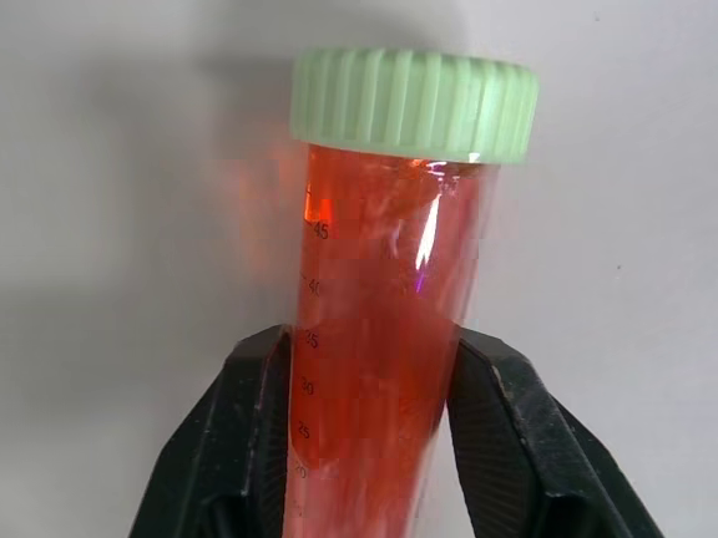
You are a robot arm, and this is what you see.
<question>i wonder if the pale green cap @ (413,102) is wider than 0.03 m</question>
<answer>No</answer>
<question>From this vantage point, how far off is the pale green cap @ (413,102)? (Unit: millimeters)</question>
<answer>Close to 67 mm.</answer>
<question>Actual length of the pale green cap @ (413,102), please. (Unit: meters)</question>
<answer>Probably 0.037 m.</answer>
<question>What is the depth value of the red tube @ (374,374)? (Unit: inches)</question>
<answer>I'd say 3.3 in.</answer>
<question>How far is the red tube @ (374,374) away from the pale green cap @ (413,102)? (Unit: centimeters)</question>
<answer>They're about 4.3 cm apart.</answer>
